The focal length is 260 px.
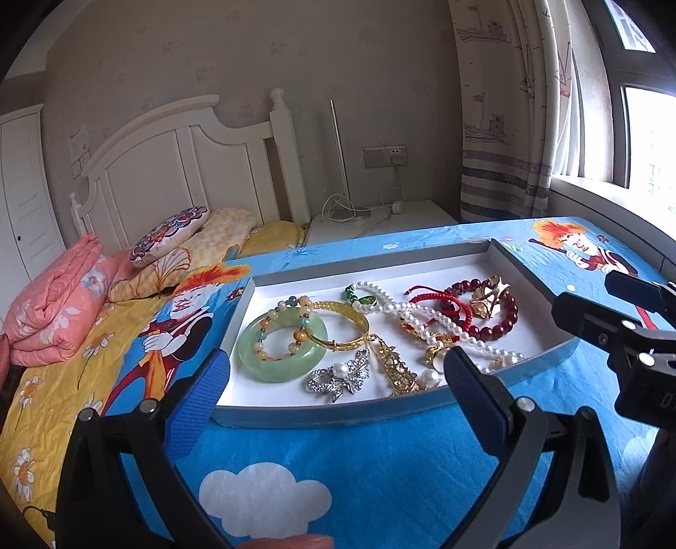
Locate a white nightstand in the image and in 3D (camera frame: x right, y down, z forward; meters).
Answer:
(380, 220), at (0.150, -0.201, 0.878)

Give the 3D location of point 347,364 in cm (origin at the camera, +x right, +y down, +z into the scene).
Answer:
(0.8, 6.5, 18.8)

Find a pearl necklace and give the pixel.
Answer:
(420, 327)

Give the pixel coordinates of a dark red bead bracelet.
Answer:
[494, 315]

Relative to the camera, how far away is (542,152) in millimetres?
428

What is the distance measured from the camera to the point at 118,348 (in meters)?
0.49

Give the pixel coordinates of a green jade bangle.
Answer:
(282, 353)

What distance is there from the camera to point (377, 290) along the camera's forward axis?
266 mm

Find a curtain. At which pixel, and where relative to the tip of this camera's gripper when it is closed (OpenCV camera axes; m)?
(503,127), offset (0.510, -0.499, 0.449)

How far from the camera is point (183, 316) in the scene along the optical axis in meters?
0.29

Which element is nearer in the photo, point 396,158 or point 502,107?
point 502,107

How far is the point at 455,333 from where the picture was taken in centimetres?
18.7

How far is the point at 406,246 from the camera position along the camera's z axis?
356 mm

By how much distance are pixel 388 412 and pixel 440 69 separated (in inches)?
46.37

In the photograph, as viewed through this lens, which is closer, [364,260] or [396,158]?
[364,260]

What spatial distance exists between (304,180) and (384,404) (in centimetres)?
101.0

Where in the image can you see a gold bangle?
[344,323]

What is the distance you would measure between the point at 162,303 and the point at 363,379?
74.7cm

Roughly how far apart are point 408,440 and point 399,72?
3.719 ft

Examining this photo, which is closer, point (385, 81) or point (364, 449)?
point (364, 449)

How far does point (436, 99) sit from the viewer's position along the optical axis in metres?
0.82

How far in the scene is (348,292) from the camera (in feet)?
0.88

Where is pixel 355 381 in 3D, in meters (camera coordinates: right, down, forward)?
(0.013, 0.074, 0.175)
